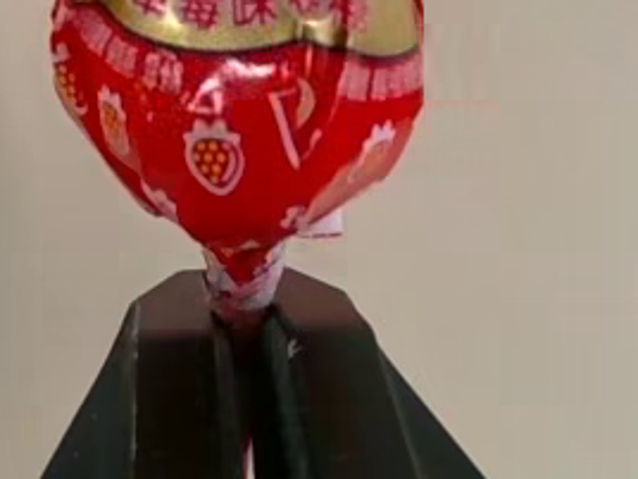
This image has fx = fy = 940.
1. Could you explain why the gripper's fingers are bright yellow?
The gripper's fingers are not bright yellow; they are black.
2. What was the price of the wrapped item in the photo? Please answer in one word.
Unknown
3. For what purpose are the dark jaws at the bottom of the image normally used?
They are normally used for grasping and holding objects.
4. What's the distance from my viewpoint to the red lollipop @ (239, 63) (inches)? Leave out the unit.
2.7
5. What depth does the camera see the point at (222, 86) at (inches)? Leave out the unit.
2.7
